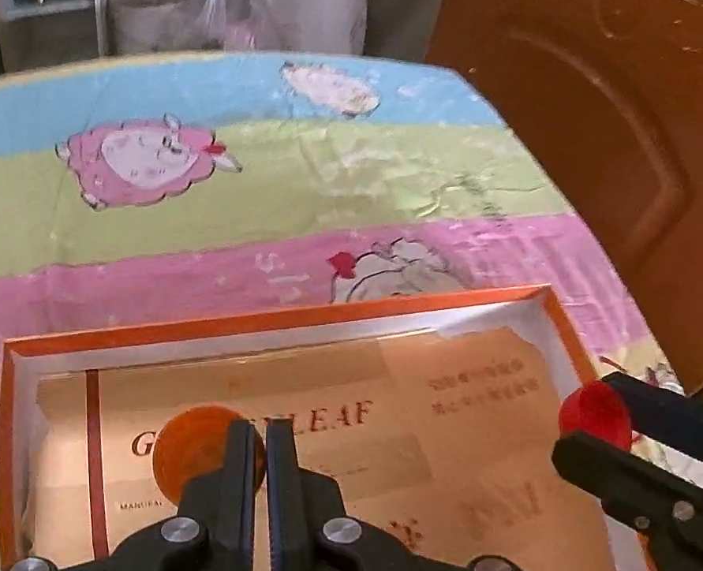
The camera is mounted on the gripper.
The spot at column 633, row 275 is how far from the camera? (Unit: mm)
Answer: 607 mm
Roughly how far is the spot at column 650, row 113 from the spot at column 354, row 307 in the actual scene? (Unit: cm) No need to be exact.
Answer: 56 cm
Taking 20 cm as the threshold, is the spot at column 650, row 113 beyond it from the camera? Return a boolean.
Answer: True
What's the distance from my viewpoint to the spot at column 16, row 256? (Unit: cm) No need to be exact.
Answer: 24 cm
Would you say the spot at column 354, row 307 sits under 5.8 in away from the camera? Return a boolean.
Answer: False
